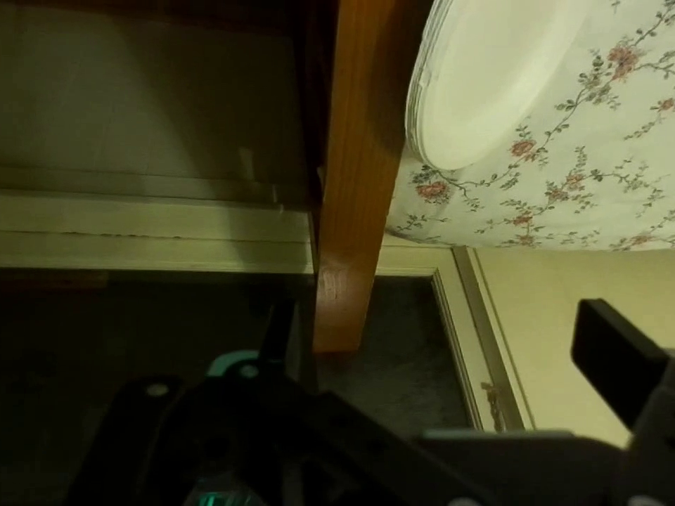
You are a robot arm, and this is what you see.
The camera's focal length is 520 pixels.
**Question:** From the camera's point of view, which is nearer: the dark pane at pixel <65, 373> or the point at <541, 58>? Return JSON.
**Answer:** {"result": "point at <541, 58>"}

**Question:** dist the point at <485, 354> to the desk at pixel <648, 169>? Report lengths in cm. Return JSON.
**Answer:** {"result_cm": 35.1}

**Question:** Work out how far the desk at pixel <648, 169> is from the camera's viewpoint. Report lengths in cm. Return JSON.
**Answer:** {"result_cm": 60.7}

**Question:** Okay, how far behind the point at <571, 481> does the point at <264, 252> sit? Report lengths in cm. Return JSON.
**Answer:** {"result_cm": 77.4}

